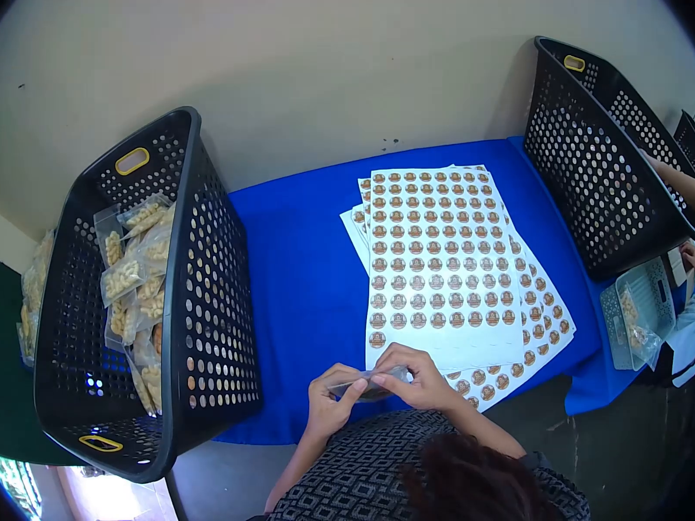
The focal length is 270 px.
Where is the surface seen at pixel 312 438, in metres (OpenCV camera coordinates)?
(-0.042, 0.224, 0.280)

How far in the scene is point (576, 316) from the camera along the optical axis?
42.5 cm

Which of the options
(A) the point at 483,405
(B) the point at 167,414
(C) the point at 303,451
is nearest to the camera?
(B) the point at 167,414

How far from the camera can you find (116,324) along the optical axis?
41.8 centimetres

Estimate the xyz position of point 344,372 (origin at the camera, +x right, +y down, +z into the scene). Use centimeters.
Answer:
(-0.3, 13.3, 29.6)

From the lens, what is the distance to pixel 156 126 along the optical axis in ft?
1.149

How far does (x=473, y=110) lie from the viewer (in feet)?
1.881

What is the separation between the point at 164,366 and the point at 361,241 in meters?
0.454

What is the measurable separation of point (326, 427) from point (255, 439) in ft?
0.911

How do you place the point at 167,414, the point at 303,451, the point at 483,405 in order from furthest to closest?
1. the point at 483,405
2. the point at 303,451
3. the point at 167,414

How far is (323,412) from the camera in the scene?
11.05 inches

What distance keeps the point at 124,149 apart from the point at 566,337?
3.293 ft

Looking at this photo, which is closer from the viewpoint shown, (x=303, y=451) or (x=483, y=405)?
(x=303, y=451)

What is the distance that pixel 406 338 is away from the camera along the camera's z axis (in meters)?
0.478

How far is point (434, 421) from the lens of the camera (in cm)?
34.3

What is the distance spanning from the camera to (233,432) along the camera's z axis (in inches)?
17.42

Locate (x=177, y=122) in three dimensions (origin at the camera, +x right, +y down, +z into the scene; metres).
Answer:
(-0.303, -0.246, 0.359)

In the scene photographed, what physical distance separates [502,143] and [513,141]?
0.044m

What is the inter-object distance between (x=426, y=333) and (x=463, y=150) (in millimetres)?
495

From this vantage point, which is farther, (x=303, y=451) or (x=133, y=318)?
(x=133, y=318)

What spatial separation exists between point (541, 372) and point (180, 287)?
63.9 cm

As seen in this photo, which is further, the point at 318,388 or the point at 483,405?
the point at 483,405

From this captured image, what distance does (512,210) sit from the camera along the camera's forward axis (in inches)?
21.48
